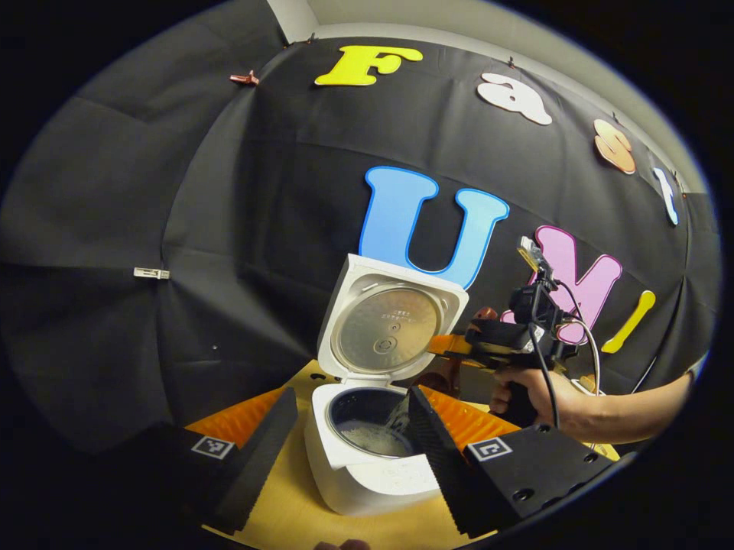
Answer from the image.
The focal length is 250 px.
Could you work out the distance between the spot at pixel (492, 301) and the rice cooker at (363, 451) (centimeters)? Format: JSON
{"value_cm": 46.7}
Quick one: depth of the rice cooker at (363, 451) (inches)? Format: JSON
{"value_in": 9.6}
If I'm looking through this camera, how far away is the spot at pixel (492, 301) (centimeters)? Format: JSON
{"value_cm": 54.0}
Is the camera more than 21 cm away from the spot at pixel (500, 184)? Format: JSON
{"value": true}
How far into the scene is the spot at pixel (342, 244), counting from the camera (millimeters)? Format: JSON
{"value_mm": 568}
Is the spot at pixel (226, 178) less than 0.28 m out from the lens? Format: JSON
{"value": false}
